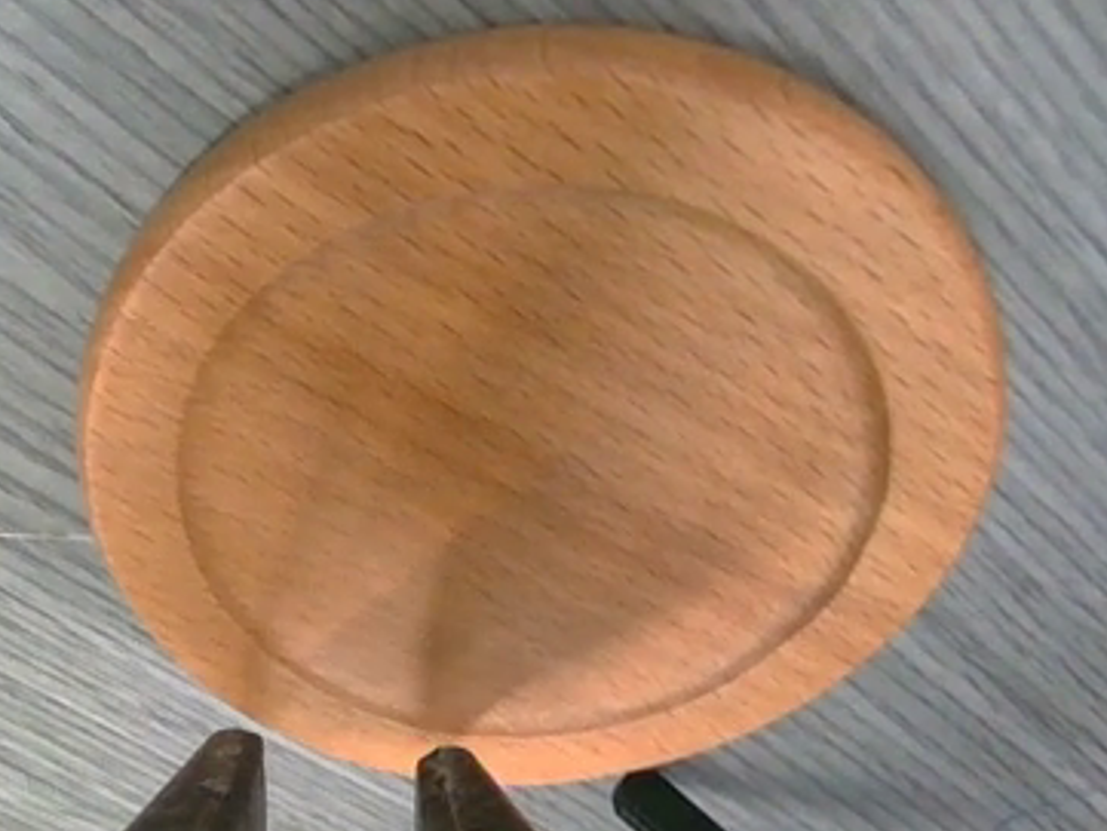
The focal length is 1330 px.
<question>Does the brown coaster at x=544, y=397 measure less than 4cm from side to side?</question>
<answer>no</answer>
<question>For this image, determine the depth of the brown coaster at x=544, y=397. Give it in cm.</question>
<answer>12.5</answer>
